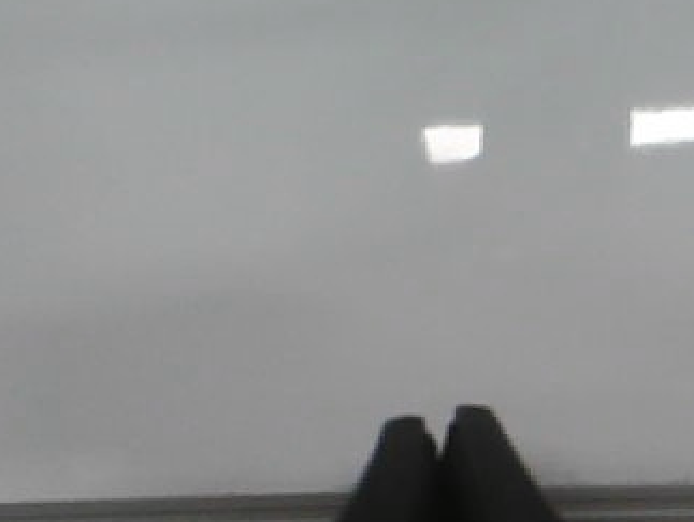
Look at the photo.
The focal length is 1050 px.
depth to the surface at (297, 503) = 19.4 centimetres.
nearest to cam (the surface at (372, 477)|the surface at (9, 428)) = The surface at (372, 477).
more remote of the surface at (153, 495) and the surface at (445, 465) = The surface at (153, 495).
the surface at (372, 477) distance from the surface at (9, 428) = 15.1 centimetres.
